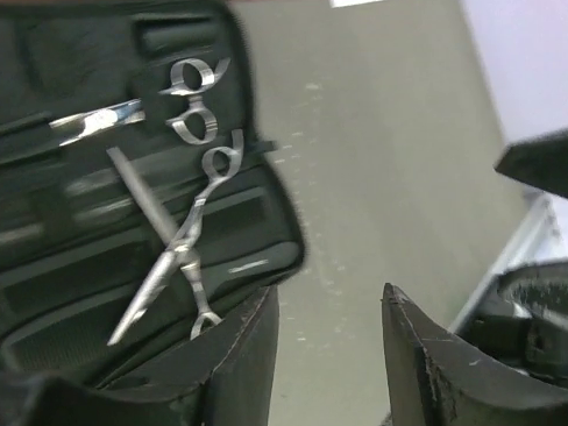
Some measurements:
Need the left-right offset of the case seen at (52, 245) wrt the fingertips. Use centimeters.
left 15.4 cm
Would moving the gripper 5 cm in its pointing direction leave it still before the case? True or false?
true
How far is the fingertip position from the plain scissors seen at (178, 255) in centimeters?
about 17.4 cm
